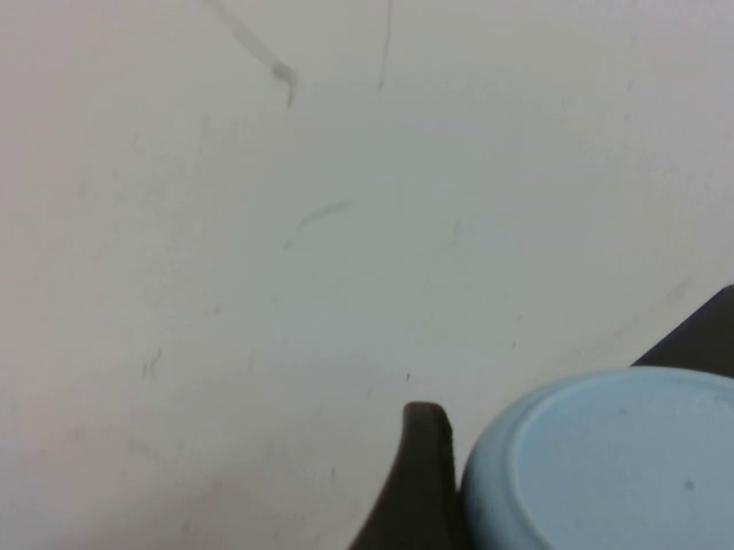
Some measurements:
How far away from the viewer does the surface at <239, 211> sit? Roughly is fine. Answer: 7 in
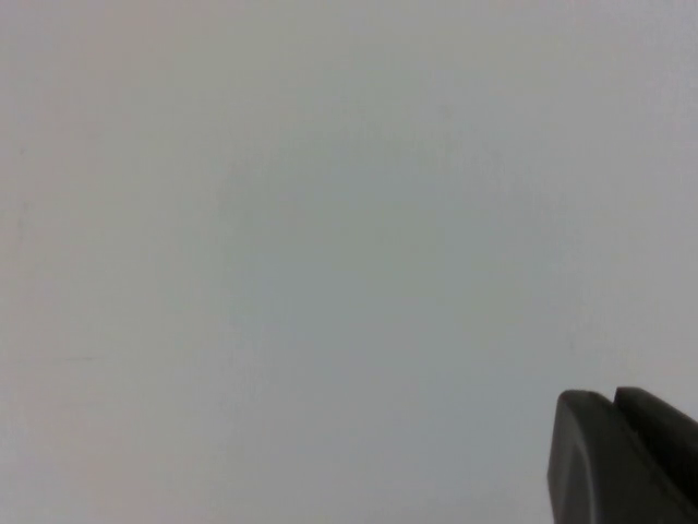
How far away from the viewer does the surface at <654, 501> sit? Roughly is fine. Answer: 3 in
